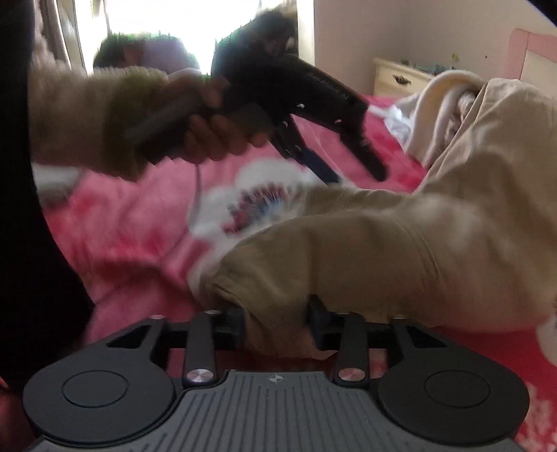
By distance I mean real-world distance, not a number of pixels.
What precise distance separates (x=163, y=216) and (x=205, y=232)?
7.1cm

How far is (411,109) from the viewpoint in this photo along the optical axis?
1.501 ft

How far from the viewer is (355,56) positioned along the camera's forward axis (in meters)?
1.291

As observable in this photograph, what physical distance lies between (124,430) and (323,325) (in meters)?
0.076

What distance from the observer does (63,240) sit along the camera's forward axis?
0.270 metres

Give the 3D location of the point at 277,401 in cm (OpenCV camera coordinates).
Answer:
(0.0, 3.6, 4.9)

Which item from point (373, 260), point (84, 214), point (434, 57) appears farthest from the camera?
point (434, 57)

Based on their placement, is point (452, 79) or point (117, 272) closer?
point (117, 272)

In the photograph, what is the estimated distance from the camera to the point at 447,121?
30.2 cm

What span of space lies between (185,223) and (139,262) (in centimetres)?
6.6

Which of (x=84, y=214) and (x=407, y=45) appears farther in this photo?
(x=407, y=45)

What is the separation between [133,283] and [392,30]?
1.941 m

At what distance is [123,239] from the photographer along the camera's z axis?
0.264 metres

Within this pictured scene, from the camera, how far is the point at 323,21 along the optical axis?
3.662 ft

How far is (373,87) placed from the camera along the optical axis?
56.90 inches

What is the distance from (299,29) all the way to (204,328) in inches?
69.71

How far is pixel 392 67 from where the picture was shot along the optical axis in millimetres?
1079

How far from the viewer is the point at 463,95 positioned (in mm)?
262

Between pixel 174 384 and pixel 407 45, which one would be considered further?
pixel 407 45

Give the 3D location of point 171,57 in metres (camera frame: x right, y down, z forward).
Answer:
(-0.451, -0.775, 0.853)

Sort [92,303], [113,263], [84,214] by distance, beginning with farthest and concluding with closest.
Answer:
[84,214] > [113,263] > [92,303]

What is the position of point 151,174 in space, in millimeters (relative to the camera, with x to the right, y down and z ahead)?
(-193, -98, 361)
